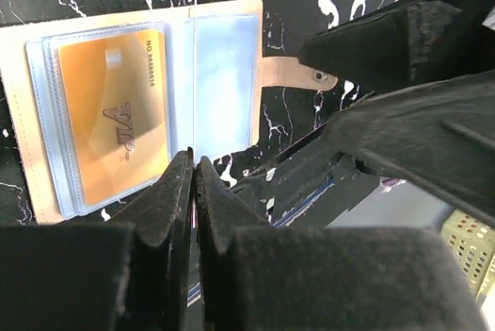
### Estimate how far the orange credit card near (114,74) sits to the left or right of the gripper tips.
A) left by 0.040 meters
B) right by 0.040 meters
A) left by 0.040 meters

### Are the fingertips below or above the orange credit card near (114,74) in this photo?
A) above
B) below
B) below

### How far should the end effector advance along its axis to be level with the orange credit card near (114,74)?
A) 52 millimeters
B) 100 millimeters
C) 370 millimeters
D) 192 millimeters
A) 52 millimeters

